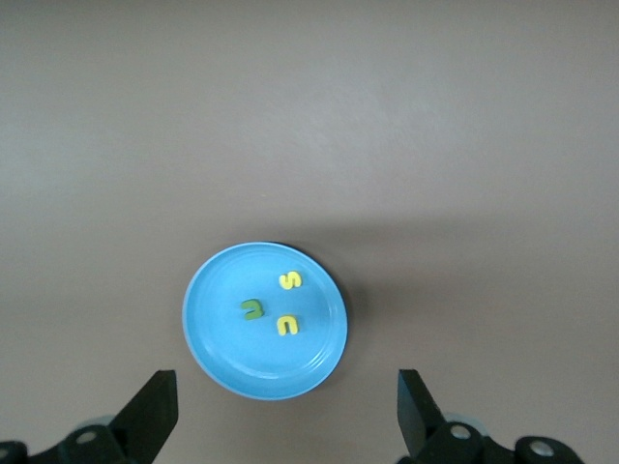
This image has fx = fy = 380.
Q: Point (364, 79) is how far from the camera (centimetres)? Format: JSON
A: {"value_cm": 40.3}
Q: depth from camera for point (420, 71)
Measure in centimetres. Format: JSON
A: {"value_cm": 39.5}
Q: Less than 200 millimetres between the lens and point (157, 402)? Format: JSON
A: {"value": true}
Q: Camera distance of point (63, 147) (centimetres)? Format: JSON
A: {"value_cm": 45.7}
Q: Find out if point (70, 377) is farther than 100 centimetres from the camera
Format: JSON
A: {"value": false}
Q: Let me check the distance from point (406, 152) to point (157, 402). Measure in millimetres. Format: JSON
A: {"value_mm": 356}
